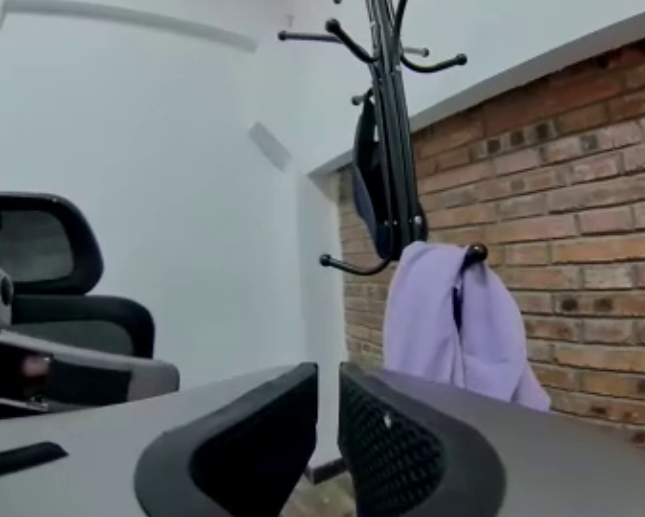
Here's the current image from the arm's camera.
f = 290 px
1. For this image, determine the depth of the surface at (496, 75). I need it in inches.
Depth: 19.6 in.
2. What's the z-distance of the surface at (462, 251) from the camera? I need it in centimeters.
I'd say 29.9 cm.
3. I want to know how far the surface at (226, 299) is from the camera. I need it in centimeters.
I'd estimate 114.9 cm.
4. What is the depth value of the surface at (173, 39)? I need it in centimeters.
About 101.0 cm from the camera.
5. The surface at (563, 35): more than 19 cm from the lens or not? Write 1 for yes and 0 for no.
1
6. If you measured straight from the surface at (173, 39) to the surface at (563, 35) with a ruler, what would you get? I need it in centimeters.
145.0 cm
